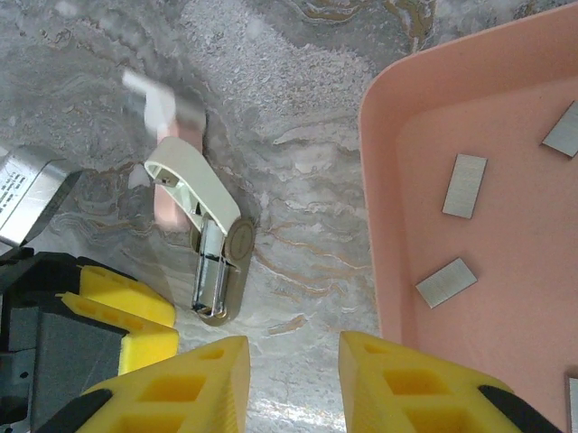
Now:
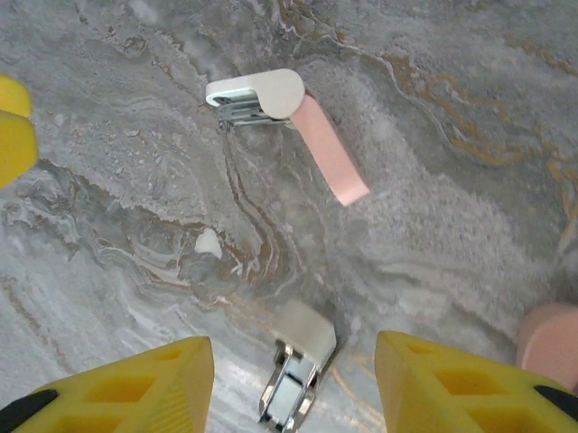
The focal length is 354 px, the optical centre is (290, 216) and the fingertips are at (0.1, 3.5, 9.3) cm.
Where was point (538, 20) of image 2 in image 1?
out of view
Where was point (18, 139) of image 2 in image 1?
out of view
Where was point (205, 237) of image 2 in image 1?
[135, 173]
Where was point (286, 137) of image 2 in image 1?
[185, 63]
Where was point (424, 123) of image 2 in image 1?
[284, 9]
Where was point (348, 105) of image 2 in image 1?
[226, 20]
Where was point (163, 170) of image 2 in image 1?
[96, 130]
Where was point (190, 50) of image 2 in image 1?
[104, 25]
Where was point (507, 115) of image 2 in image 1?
out of view
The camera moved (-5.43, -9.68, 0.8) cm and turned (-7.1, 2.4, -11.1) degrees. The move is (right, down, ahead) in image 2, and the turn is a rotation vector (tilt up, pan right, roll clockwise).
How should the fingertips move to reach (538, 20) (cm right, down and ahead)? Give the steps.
Match in image 1: out of view, so can't triangulate
Estimated depth ≈ 16.3 cm
Right of the camera ≈ 11.6 cm
Down from the camera ≈ -9.2 cm
From the fingertips = (right, down, depth) − fingertips = (11.6, -9.2, 16.3) − (0.1, 3.5, 9.3) = (11.5, -12.7, 7.0) cm
Between the fingers? no
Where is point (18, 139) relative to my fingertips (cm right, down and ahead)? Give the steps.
Match in image 1: out of view, so can't triangulate
Estimated depth ≈ 11.0 cm
Right of the camera = (x − centre x) × depth / focal length = (18 − 290) × 11.0 / 354 = -8.5 cm
Down from the camera = (y − centre y) × depth / focal length = (139 − 216) × 11.0 / 354 = -2.4 cm
From the fingertips = (right, down, depth) − fingertips = (-8.5, -2.4, 11.0) − (0.1, 3.5, 9.3) = (-8.6, -5.9, 1.7) cm
Between the fingers? no
